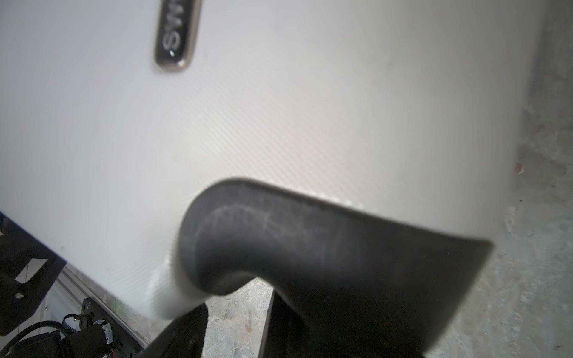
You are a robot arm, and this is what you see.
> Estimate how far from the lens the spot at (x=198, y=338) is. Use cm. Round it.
Looks like 8cm.
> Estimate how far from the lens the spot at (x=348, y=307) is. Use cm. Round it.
Looks like 5cm.
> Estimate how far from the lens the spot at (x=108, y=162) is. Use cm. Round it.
Looks like 6cm.
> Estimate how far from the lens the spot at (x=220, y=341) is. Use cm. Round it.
Looks like 31cm.
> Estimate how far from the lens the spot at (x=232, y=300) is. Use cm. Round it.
Looks like 30cm.
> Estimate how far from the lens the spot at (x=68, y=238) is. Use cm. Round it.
Looks like 8cm.
